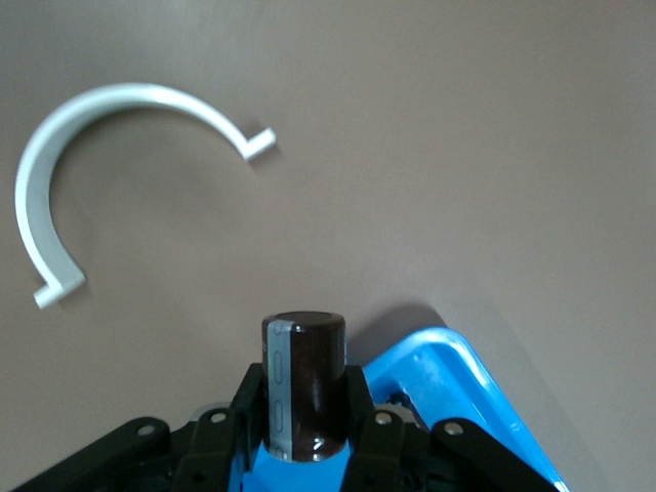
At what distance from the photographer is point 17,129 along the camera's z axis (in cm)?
26.8

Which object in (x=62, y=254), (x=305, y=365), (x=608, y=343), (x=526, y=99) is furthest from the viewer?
(x=608, y=343)

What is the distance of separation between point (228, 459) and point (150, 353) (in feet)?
0.820

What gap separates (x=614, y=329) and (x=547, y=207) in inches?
5.53

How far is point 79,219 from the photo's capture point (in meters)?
0.285

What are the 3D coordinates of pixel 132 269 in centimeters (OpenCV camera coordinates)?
(-14.9, 1.4, 29.7)

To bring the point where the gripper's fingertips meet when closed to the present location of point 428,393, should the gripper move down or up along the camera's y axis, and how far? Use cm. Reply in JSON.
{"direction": "down", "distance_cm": 6.4}

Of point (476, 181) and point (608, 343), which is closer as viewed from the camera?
point (476, 181)

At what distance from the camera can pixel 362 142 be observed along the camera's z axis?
11.85 inches

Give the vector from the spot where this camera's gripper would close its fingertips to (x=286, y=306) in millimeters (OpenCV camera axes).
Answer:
(-26, -17, 155)

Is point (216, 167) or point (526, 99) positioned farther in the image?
point (526, 99)

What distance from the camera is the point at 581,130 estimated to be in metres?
0.323

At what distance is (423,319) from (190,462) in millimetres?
269

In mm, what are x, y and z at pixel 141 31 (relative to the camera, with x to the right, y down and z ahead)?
(-128, -148, 267)

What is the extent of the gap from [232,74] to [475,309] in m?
0.269

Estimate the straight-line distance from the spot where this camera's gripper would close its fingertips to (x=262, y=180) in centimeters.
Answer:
17.9

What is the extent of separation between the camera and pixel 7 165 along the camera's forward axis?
0.272 metres

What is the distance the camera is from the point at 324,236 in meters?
0.312

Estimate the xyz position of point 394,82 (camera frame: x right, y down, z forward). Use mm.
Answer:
(47, -125, 295)

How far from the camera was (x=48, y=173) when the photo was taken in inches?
10.72

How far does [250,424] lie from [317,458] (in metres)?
0.025

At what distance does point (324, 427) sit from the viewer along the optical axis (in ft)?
0.431

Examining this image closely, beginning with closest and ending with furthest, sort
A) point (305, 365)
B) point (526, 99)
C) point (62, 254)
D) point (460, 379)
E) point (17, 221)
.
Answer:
point (305, 365)
point (17, 221)
point (62, 254)
point (526, 99)
point (460, 379)

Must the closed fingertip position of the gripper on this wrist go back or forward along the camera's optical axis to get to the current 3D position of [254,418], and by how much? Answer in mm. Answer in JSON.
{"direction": "back", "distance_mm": 31}

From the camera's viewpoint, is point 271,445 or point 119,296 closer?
point 271,445

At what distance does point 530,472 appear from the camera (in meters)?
0.093

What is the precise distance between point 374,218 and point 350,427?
20.6 cm
